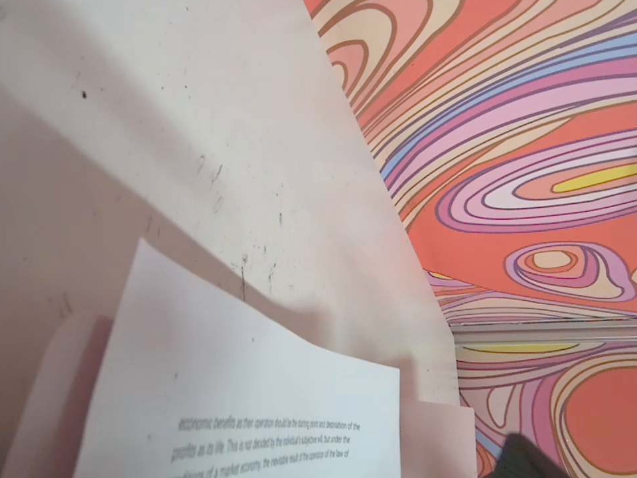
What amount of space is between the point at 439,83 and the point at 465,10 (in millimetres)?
72

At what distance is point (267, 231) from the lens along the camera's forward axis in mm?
213

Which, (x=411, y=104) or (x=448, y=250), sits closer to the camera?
(x=411, y=104)

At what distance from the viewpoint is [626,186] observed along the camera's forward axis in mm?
561

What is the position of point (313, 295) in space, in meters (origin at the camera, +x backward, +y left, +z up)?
(-0.258, 0.004, -0.029)

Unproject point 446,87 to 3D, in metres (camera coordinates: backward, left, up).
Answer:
(-0.428, -0.118, 0.134)

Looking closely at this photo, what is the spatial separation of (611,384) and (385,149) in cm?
67.1

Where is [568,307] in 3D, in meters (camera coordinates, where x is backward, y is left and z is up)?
(-0.867, -0.450, -0.114)

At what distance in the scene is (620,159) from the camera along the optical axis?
518 millimetres

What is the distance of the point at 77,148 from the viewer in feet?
0.371

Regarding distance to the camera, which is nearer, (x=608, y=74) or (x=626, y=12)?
(x=626, y=12)

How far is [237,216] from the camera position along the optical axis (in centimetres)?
18.8

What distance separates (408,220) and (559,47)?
278mm

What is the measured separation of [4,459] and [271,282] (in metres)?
0.130

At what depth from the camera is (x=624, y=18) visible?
37.1 centimetres

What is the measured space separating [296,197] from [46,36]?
15.8 centimetres

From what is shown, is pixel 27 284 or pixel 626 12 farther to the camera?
pixel 626 12

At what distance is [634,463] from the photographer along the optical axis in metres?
0.812

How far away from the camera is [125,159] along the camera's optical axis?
0.423 ft

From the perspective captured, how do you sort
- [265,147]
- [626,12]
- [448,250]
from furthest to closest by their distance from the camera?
[448,250], [626,12], [265,147]

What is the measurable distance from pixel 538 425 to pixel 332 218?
0.766m

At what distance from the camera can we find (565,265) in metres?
0.737

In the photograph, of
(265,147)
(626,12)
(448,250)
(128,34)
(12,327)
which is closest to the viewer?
(12,327)
